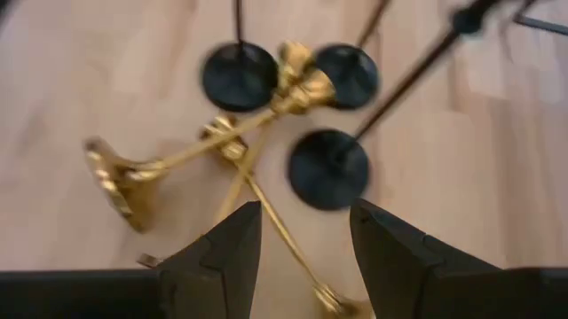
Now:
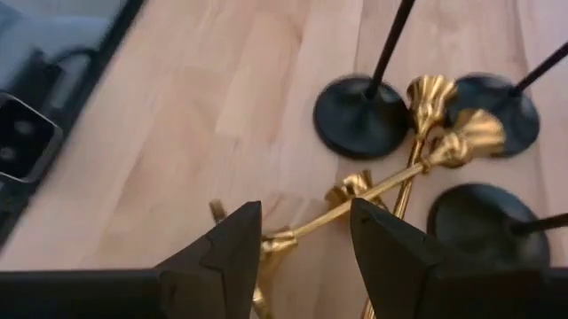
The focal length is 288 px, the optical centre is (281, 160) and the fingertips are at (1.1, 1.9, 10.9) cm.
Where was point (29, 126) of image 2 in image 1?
out of view
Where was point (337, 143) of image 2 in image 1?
[218, 99]
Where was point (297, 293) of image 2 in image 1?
[178, 219]
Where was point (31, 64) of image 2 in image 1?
out of view
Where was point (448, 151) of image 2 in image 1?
[295, 102]
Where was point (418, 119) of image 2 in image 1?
[280, 77]
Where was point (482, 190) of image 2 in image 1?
[329, 134]
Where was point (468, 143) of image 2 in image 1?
[308, 95]
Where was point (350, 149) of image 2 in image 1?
[228, 103]
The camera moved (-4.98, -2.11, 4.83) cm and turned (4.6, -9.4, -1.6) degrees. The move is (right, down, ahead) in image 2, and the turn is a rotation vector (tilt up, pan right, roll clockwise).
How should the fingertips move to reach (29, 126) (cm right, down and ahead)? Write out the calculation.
Match in image 1: out of view, so can't triangulate
Depth by eye ≈ 17.9 cm
Right of the camera ≈ -15.8 cm
Down from the camera ≈ -2.2 cm
Offset = (right, down, depth) − fingertips = (-15.8, -2.2, 17.9) − (1.1, 1.9, 10.9) = (-16.9, -4.1, 7.0) cm
Would the fingertips close on that exact spot? no
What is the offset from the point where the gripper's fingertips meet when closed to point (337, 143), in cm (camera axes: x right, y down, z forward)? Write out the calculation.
Match in image 1: (218, 99)
Lens distortion: small
Without the rotation = (218, 99) rotated by (-4.6, 9.4, 1.6) degrees = (268, 123)
Disparity in x = 268 − 337 = -69 px
Pixels from centre = 268 − 281 = -13 px
Depth = (focal length × move right − pixels from centre × move ahead) / disparity = (288 × (-4.98) − (-13) × 4.83) / (-69) = (-1434.24 − (-62.79)) / (-69) = -1371.45 / (-69) = 19.9 cm
Right of the camera = (x − centre x) × depth / focal length = (337 − 281) × 19.9 / 288 = 3.9 cm
Down from the camera = (y − centre y) × depth / focal length = (143 − 160) × 19.9 / 288 = -1.2 cm
Offset = (right, down, depth) − fingertips = (3.9, -1.2, 19.9) − (1.1, 1.9, 10.9) = (2.8, -3.1, 9.0) cm
Would the fingertips close on that exact spot? no
